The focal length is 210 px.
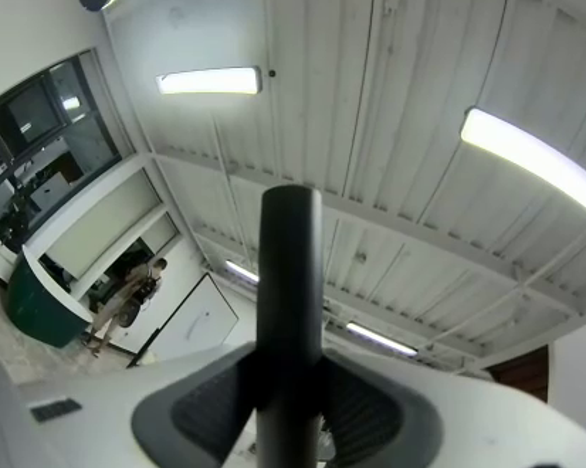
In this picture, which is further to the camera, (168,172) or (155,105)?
(168,172)

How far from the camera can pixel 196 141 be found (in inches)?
98.68

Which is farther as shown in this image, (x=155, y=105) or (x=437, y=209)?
(x=155, y=105)

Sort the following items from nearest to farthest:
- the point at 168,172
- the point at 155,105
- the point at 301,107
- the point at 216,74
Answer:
the point at 216,74
the point at 301,107
the point at 155,105
the point at 168,172

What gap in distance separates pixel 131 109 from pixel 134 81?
0.456 metres

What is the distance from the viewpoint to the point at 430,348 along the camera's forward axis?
2613 mm

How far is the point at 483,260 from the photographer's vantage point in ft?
5.078

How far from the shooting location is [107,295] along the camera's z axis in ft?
10.545

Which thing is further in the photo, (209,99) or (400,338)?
(400,338)

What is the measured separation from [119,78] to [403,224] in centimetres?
384.5

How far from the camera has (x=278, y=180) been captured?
88.98 inches

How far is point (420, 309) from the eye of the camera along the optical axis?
8.868 ft

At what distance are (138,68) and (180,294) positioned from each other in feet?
14.687

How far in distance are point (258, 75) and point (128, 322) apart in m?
3.765

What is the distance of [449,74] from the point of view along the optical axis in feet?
3.187

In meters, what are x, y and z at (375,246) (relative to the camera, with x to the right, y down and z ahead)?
(0.932, 0.135, 2.337)

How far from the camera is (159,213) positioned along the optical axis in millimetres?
3503

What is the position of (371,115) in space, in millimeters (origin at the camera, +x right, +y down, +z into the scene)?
(579, -881, 1429)

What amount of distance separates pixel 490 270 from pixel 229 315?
8.895 ft

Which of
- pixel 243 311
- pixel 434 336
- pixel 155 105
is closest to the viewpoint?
pixel 155 105

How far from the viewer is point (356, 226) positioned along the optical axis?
7.440 feet

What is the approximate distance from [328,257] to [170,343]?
2.126 metres

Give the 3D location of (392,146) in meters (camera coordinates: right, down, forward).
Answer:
(0.769, -0.677, 1.512)
